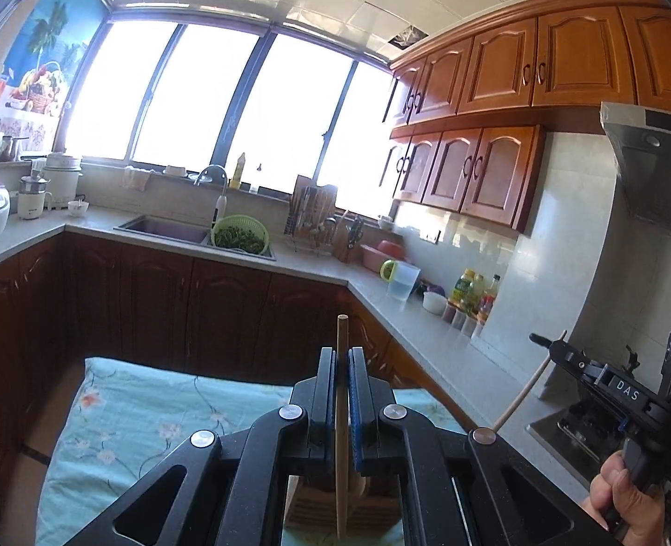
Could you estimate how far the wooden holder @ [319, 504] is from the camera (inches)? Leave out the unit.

9.1

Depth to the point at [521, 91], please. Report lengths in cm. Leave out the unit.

70.5

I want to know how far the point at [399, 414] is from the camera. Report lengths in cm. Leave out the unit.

7.3

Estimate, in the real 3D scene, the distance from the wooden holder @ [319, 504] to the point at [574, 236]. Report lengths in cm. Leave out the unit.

95.0

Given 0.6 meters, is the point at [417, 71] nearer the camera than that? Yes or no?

No.

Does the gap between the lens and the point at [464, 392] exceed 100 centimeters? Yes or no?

No.

